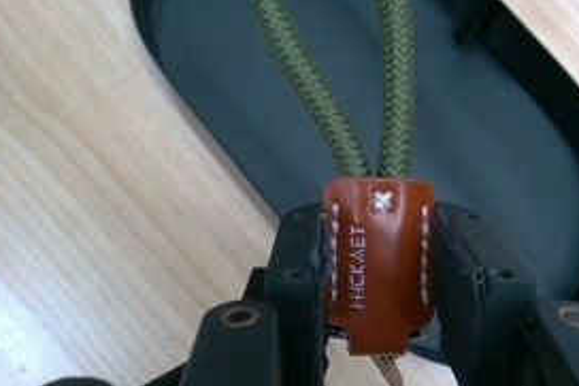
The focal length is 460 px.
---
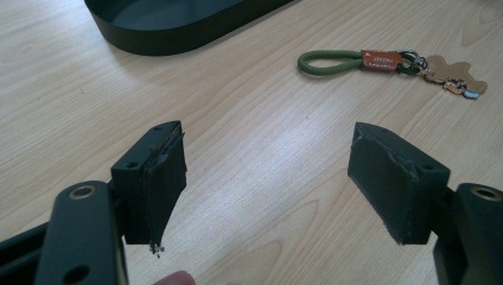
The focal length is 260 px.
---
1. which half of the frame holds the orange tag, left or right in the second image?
Right.
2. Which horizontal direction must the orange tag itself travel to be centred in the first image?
Left.
